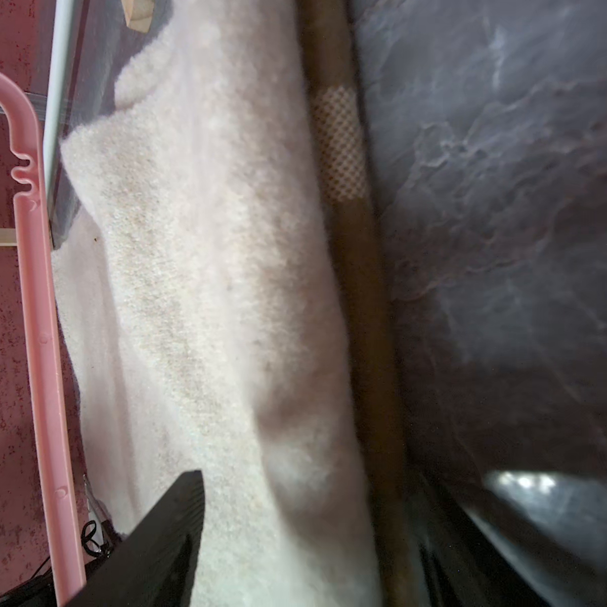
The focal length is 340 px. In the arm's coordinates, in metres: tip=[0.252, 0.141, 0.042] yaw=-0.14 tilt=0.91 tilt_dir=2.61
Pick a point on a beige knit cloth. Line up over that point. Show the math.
Beige knit cloth: at (202, 317)
Going straight down, the gripper lands at: (301, 492)
Gap right in the picture: about -0.066 m
Gap up in the picture: about 0.035 m
Picture right, in the arm's axes = (cos(yaw), sin(yaw)) = (cos(-0.14), sin(-0.14)) = (0.990, -0.140)
Picture up, in the arm's axes = (-sin(yaw), cos(yaw)) = (0.140, 0.990)
Move = gap right * picture right + gap up * picture up = -0.066 * (0.990, -0.140) + 0.035 * (0.140, 0.990) = (-0.060, 0.044) m
Target = tip + move = (0.252, 0.141) + (-0.060, 0.044) = (0.192, 0.185) m
Distance to move = sqrt((-0.060)^2 + 0.044^2) = 0.074 m
Lined up to begin with (within 0.02 m)? 0.074 >= 0.02, so no
